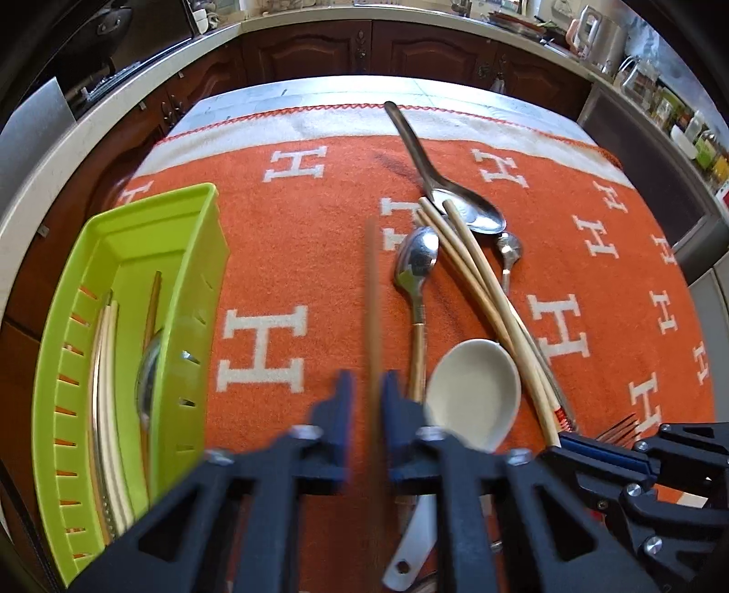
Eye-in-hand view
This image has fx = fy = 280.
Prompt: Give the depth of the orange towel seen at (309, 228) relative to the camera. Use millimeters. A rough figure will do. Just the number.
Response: 166

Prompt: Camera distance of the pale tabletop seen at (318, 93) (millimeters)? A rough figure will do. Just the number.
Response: 270

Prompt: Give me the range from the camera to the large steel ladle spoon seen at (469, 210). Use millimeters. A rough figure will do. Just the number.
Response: 169

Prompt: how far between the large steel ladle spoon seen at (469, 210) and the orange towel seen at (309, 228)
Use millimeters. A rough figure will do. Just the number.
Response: 105

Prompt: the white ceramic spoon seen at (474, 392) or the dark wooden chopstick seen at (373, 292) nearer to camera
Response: white ceramic spoon

